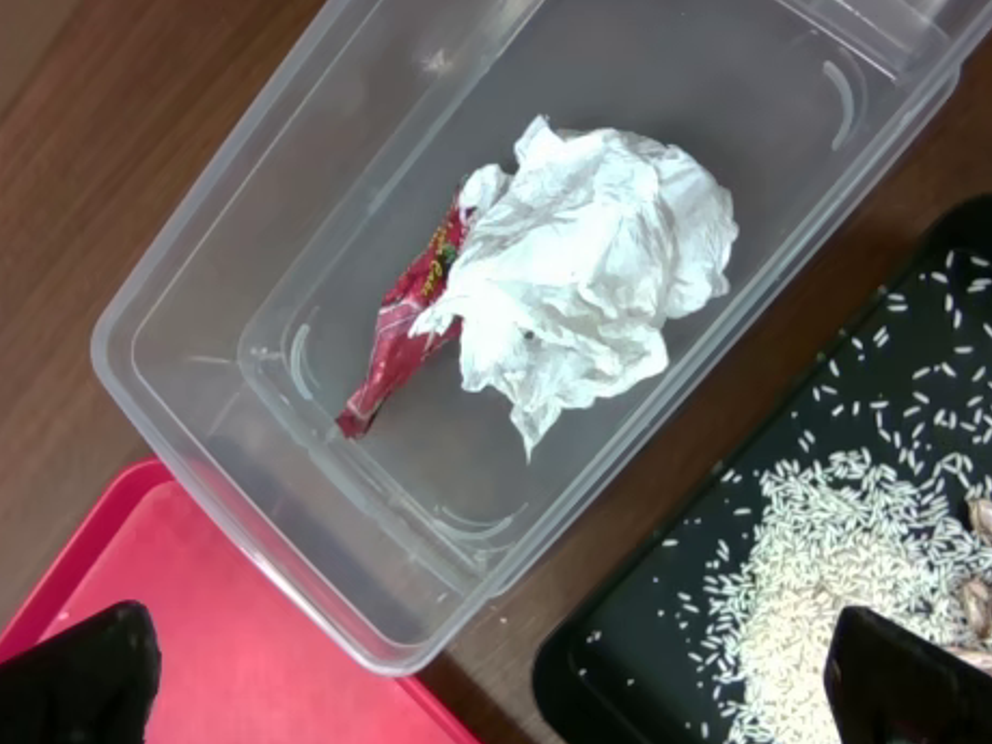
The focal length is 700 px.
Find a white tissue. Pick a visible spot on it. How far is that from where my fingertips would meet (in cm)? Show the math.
Where the fingertips would meet: pixel (490, 638), depth ~ 9.5 cm
White tissue: pixel (591, 262), depth ~ 29.3 cm
Ahead = object depth - fingertip depth = 29.3 - 9.5 = 19.8 cm
Right of the fingertips ~ 4.2 cm
Down from the fingertips ~ -8.5 cm
Straight-line distance = sqrt(ahead**2 + right**2 + down**2) = sqrt(19.8**2 + 4.2**2 + (-8.5)**2) = 22.0 cm
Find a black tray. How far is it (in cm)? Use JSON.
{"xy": [624, 704], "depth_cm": 31.2}
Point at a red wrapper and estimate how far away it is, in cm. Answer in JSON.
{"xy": [404, 350], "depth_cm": 32.8}
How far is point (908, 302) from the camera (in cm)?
29.4
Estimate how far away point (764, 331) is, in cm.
30.9
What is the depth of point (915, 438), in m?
0.288
